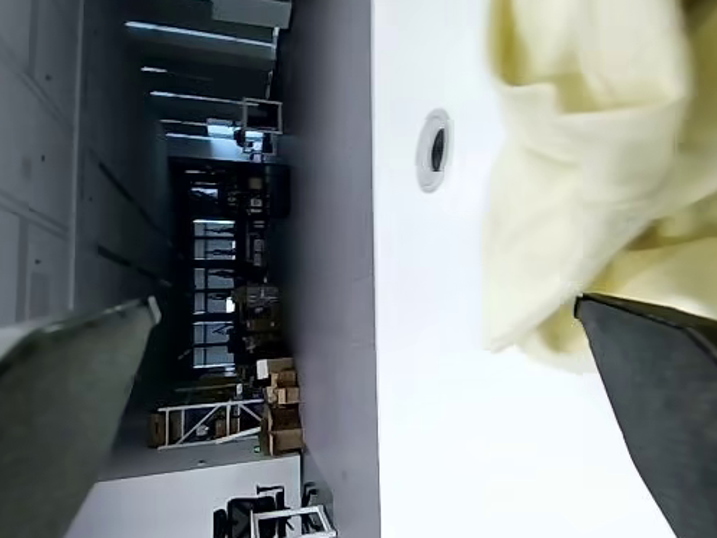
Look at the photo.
Query: Estimate the real-world distance between point <384, 332> and point <453, 182>. (in centimeters) Return JSON.
Result: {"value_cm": 22.6}
Query: So how far away from us is point <384, 332> in this picture, in centimeters? Return JSON.
Result: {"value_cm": 49.1}
Query: How far away does point <693, 244> sit from the point where this was shot, in centimeters? Return JSON.
Result: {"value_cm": 12.0}
Query: Along the viewing direction, how far away is point <78, 427>, in centimeters? Return JSON.
Result: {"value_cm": 7.3}
Query: Point <685, 326> — depth, in centimeters? Return JSON.
Result: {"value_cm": 5.9}
